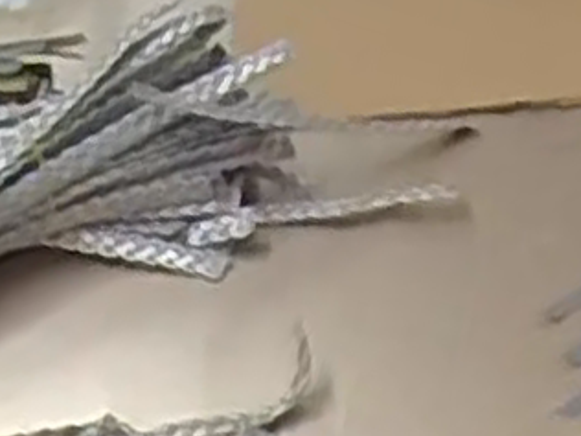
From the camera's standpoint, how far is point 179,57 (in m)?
0.612

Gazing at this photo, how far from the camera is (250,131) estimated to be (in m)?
0.605

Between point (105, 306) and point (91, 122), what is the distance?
80mm

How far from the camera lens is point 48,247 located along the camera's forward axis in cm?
60.3

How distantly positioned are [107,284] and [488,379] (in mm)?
173

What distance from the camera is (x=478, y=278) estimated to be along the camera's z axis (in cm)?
57.2

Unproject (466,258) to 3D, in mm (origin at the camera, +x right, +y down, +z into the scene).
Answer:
(77, 18, 581)

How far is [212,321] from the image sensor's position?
0.570 m

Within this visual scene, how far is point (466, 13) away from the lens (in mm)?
1011

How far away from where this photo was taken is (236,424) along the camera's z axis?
511mm

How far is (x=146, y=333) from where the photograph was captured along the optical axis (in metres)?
0.571

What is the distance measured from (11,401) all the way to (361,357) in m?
0.139

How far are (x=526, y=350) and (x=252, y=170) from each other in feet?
0.540

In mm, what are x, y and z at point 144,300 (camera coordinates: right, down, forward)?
(-61, 35, 584)

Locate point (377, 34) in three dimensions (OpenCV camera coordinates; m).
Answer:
(0.069, -0.145, 1.043)

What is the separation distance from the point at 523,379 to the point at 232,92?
0.191 meters

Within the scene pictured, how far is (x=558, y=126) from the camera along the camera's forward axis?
2.107 feet
